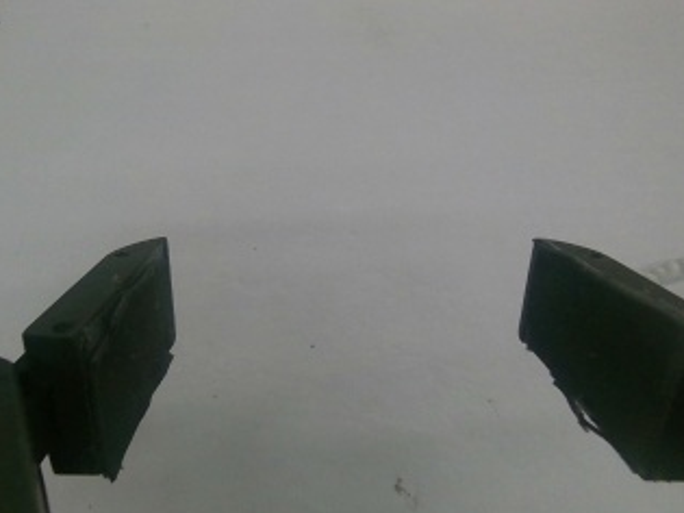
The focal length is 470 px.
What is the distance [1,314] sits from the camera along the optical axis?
5.22 inches

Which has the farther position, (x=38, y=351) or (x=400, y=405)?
(x=400, y=405)

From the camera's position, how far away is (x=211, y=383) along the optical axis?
0.427 feet

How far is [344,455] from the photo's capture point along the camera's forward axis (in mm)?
124

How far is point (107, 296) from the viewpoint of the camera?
0.072 m

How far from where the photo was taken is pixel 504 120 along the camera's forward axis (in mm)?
228

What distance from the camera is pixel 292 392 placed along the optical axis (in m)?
0.132

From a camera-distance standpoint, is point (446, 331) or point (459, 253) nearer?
point (446, 331)

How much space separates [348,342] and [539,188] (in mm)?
111

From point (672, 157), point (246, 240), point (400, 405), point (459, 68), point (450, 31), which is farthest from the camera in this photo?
point (450, 31)

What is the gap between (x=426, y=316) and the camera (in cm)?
15.4

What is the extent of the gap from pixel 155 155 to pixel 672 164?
225mm

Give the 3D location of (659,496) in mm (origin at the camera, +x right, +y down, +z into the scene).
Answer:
(83, 63, 131)

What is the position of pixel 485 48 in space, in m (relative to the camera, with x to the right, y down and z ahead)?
(0.078, -0.115, 0.268)

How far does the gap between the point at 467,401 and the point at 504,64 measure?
0.195 m

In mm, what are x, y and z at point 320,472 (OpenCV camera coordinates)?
(-6, 56, 121)

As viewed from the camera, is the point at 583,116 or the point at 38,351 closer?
the point at 38,351

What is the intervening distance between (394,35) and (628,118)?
0.126 metres

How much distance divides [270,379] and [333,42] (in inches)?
7.57

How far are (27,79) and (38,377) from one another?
0.198 meters

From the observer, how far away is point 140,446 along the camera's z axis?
0.385 feet

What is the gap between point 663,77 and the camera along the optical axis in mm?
273

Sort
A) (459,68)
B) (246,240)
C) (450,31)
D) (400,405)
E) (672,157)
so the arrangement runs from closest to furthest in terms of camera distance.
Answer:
(400,405)
(246,240)
(672,157)
(459,68)
(450,31)
